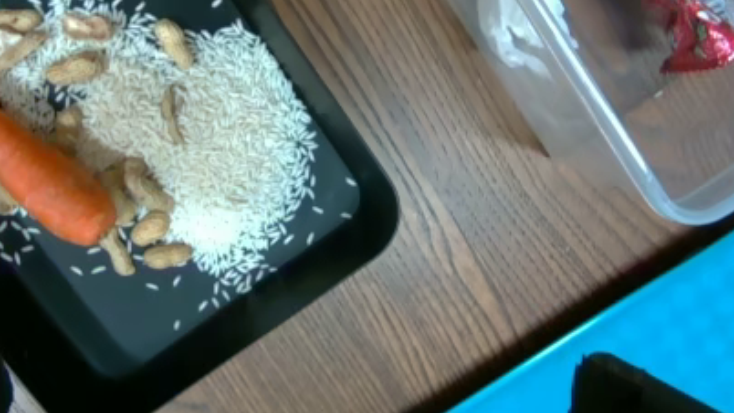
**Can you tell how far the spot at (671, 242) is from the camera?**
34.7 cm

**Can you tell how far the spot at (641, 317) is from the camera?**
34.9 cm

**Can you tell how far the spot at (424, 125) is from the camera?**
30.8 cm

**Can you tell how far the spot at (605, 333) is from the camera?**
34.7 cm

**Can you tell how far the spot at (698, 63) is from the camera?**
26.7 cm

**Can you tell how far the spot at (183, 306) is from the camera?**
29.9 cm

